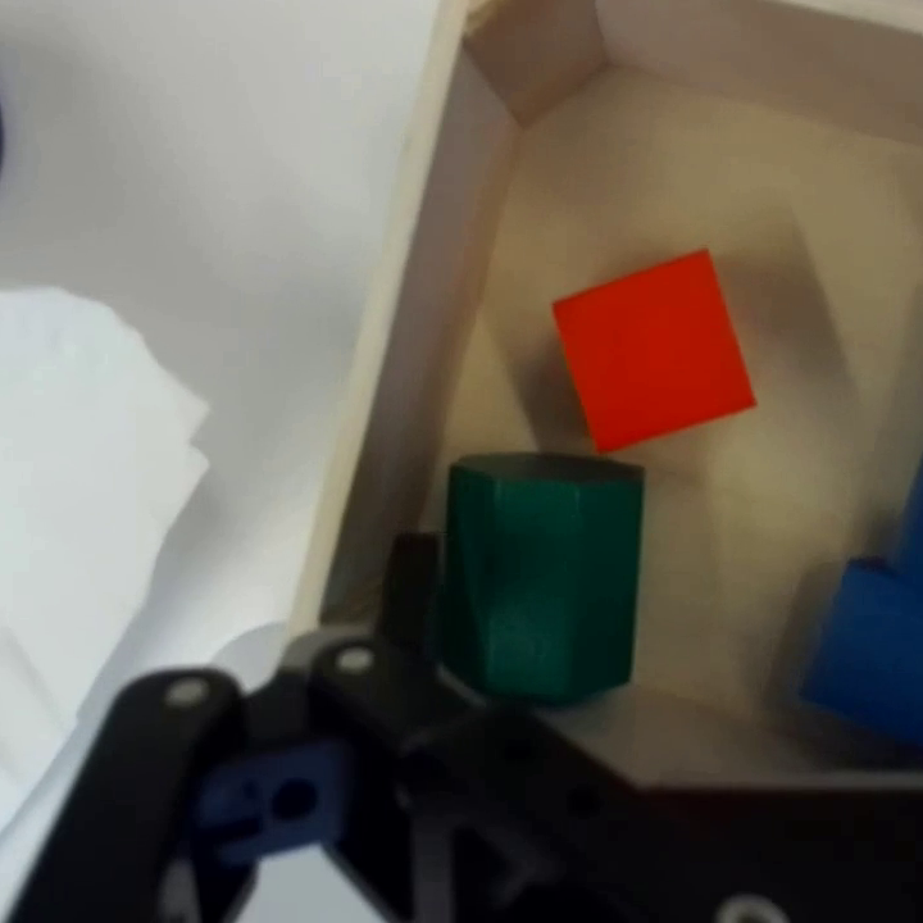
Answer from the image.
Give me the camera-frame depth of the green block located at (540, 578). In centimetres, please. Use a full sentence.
From where the picture was taken, the green block located at (540, 578) is about 17 centimetres away.

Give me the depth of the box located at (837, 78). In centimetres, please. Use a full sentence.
From where the picture was taken, the box located at (837, 78) is about 17 centimetres away.

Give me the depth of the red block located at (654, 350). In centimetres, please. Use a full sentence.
From where the picture was taken, the red block located at (654, 350) is about 18 centimetres away.

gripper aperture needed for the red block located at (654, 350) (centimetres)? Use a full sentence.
The physical width of the red block located at (654, 350) comes out to 3 centimetres.

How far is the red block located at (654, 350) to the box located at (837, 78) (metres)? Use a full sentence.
The direct distance between the red block located at (654, 350) and the box located at (837, 78) works out to 0.06 metres.

